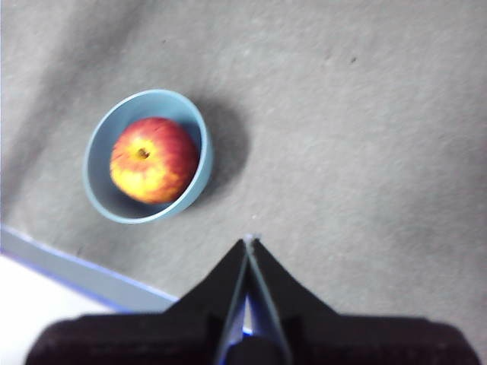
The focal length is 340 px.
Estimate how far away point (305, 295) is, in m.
0.088
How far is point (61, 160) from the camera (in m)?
0.406
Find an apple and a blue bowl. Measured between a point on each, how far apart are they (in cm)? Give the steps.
Apple: pixel (154, 157), depth ≈ 28.0 cm
Blue bowl: pixel (110, 201), depth ≈ 30.6 cm
Difference across the image ≈ 6.0 cm
Depth difference = 30.6 - 28.0 = 2.6 cm
Straight-line distance = √(difference across the image² + depth difference²) = √(6.0² + 2.6²) = 6.5 cm
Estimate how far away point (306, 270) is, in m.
0.286
